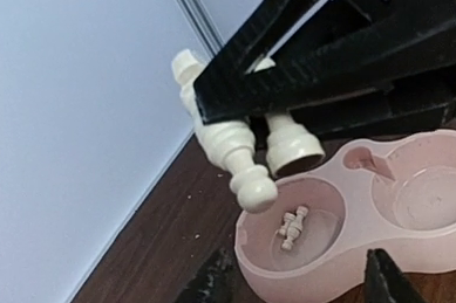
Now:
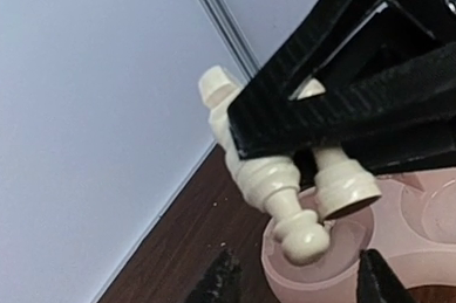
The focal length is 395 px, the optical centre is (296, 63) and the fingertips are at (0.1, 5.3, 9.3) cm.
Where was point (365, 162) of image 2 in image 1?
[311, 127]
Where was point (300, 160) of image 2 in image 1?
[256, 127]
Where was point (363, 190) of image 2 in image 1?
[308, 148]
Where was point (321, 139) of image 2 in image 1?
[269, 105]
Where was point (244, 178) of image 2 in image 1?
[208, 141]
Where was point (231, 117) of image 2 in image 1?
[196, 90]
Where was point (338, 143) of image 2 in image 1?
[286, 110]
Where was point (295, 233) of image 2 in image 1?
[248, 184]
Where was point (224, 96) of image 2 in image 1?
[192, 74]
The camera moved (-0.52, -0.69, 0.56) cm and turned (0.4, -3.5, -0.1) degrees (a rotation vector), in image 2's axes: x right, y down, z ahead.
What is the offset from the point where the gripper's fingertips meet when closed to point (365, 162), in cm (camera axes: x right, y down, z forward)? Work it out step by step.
Match in image 1: (311, 127)
Lens distortion: small
With the camera's turn undone = (311, 127) rotated by (-0.4, 3.5, 0.1) degrees = (335, 130)
Shift in y = 130 - 162 = -32 px
Pixels from centre = 130 - 63 = 67 px
Depth = (focal length * move down - pixels from centre * move ahead) / shift = (395 * (-0.69) - 67 * 0.56) / (-32) = (-272.55 - 37.52) / (-32) = -310.07 / (-32) = 9.7 cm
Right of the camera = (x - centre x) * depth / focal length = (365 - 296) * 9.7 / 395 = 1.7 cm
Down from the camera = (y - centre y) * depth / focal length = (162 - 63) * 9.7 / 395 = 2.4 cm
From the fingertips = (right, down, depth) - fingertips = (1.7, 2.4, 9.7) - (0.1, 5.3, 9.3) = (1.6, -2.9, 0.4) cm
Between the fingers? no
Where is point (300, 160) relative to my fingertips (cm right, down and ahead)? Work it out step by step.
Match in image 1: (256, 127)
Lens distortion: small
With the camera's turn undone = (256, 127) rotated by (-0.4, 3.5, 0.1) degrees = (280, 130)
Shift in y = 130 - 160 = -30 px
Pixels from centre = 130 - 63 = 67 px
Depth = (focal length * move down - pixels from centre * move ahead) / shift = (395 * (-0.69) - 67 * 0.56) / (-30) = (-272.55 - 37.52) / (-30) = -310.07 / (-30) = 10.3 cm
Right of the camera = (x - centre x) * depth / focal length = (300 - 296) * 10.3 / 395 = 0.1 cm
Down from the camera = (y - centre y) * depth / focal length = (160 - 63) * 10.3 / 395 = 2.5 cm
From the fingertips = (right, down, depth) - fingertips = (0.1, 2.5, 10.3) - (0.1, 5.3, 9.3) = (0.0, -2.8, 1.0) cm
Between the fingers? no
